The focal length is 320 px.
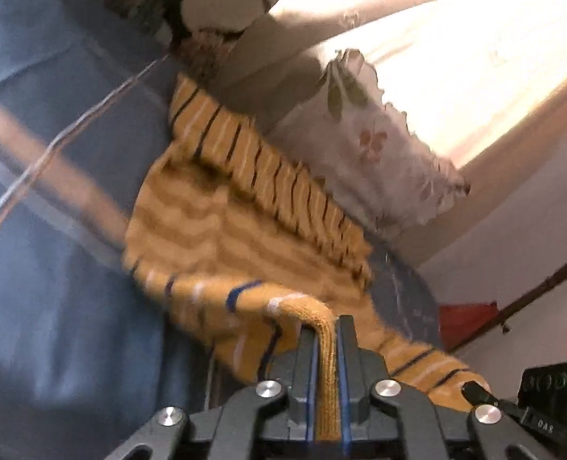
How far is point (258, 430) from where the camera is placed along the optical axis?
0.07 m

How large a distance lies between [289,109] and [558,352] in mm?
1090

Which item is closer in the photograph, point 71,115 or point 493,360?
point 71,115

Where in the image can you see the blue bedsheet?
(14,201)

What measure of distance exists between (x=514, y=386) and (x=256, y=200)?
3.382 ft

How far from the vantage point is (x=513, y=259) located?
882 mm

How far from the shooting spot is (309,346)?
97 millimetres

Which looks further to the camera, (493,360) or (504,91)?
(493,360)

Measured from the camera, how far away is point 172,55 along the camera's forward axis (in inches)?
16.89

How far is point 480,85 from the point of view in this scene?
0.56 m

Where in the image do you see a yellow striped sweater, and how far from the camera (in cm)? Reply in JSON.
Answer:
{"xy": [245, 222], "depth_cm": 34.0}

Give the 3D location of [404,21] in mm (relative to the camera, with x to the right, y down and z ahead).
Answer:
(200, -374, 456)

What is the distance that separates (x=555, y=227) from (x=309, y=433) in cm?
123.4

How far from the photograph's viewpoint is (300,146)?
1.963 ft

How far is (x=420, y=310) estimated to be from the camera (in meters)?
0.69

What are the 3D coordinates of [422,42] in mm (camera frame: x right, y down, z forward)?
(246, -356, 488)

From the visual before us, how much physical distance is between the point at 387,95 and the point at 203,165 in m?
0.42

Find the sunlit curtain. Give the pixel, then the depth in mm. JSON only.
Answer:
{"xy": [512, 18], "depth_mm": 427}

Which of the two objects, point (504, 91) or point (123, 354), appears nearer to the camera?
point (123, 354)

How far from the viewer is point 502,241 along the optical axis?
34.18 inches
